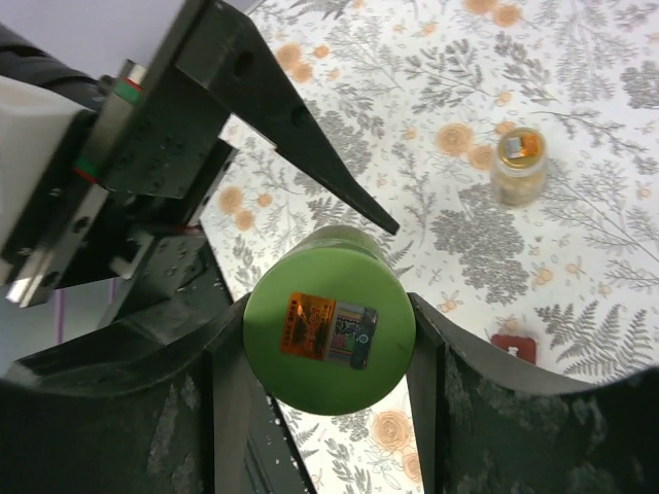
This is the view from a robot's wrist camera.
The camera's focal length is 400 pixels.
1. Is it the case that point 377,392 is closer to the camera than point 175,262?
yes
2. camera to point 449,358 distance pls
3.4 in
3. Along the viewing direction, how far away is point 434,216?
17.7 in
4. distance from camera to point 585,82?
16.5 in
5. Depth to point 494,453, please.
2.4 in
